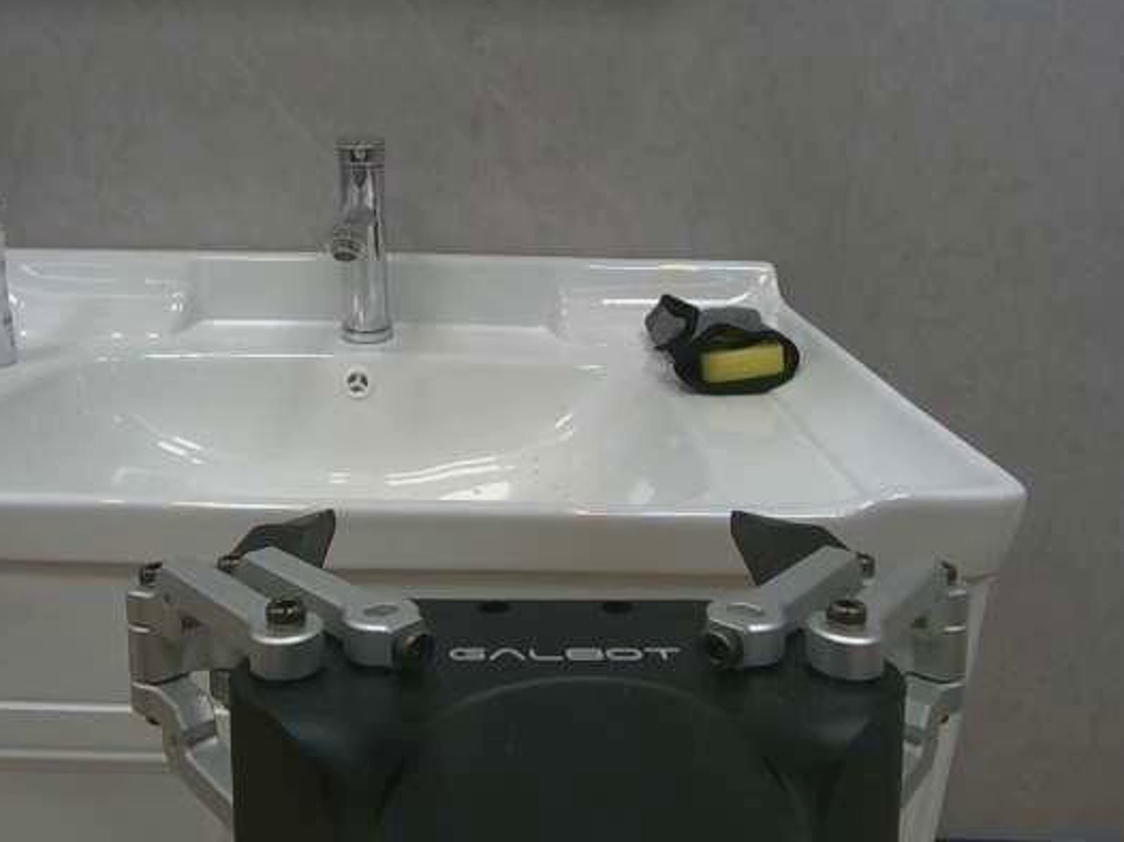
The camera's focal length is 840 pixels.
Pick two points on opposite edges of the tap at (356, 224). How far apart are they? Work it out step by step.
Physical size ≈ 19.2 cm
Edge pixels: (353, 137), (362, 342)
Size in pixels = √((362 − 353)² + (342 − 137)²) = 205 px
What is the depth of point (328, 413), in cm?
76.0
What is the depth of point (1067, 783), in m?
1.043
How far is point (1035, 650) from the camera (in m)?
0.987
